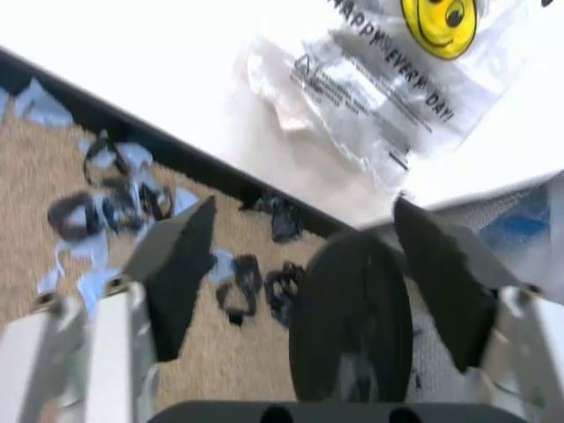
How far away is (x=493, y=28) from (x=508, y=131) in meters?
0.250

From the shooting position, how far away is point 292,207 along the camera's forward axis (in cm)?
56.9

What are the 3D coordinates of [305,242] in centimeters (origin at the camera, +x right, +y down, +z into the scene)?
(5.6, 4.7, 60.3)

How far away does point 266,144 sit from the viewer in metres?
0.480

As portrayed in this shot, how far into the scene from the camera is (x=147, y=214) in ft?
1.383

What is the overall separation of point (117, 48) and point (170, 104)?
8.1cm

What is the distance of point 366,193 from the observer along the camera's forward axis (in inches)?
22.66

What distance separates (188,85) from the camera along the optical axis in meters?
0.403

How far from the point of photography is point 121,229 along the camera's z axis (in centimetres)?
39.5

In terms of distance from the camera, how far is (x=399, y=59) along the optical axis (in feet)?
1.109

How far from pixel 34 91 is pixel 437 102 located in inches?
21.05

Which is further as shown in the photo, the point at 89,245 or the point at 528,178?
the point at 528,178

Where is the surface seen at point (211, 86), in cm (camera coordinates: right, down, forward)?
(-9.5, -13.4, 40.6)

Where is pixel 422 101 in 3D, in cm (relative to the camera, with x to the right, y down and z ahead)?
(18.9, -10.9, 37.4)

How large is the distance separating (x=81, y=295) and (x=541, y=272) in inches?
39.10

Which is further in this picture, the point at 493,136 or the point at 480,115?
the point at 493,136

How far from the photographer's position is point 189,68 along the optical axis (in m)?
0.387

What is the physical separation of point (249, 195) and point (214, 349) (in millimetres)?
218

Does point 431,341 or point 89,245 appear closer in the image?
point 89,245

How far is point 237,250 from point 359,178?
0.253 metres

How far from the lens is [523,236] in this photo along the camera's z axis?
78.1 cm
